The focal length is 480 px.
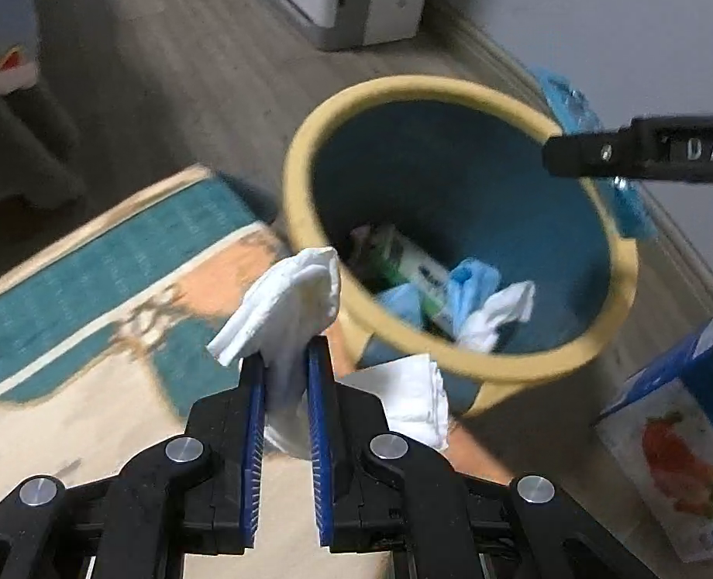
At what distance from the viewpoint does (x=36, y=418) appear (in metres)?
0.213

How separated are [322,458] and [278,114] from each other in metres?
0.695

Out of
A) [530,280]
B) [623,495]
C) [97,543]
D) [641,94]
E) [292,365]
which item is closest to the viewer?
[97,543]

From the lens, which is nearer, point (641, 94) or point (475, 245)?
point (475, 245)

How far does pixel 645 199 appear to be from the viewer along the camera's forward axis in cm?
64.7

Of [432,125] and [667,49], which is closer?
[432,125]

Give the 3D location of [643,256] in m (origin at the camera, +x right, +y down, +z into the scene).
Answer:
(0.475, -0.040, 0.681)

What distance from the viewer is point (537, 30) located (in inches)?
27.28

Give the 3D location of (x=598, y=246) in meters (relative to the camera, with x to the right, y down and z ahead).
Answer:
(0.191, -0.029, 0.339)

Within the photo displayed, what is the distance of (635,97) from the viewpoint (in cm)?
59.7

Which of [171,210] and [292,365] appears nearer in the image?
[292,365]

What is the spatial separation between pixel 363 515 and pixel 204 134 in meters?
0.675

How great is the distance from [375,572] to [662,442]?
397mm

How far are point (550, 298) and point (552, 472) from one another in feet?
0.733

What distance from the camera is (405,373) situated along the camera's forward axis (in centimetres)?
12.6

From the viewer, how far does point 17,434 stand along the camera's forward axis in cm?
20.7

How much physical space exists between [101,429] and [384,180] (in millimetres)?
319

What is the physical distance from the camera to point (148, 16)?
2.616 feet

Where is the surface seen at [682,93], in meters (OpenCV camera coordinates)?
(0.478, -0.256, 0.522)

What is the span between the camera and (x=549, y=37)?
678 mm

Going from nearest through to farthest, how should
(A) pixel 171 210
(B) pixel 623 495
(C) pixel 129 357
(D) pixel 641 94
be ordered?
(C) pixel 129 357 < (A) pixel 171 210 < (B) pixel 623 495 < (D) pixel 641 94

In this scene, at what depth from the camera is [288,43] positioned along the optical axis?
80.3 cm

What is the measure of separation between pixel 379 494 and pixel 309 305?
2.06 inches
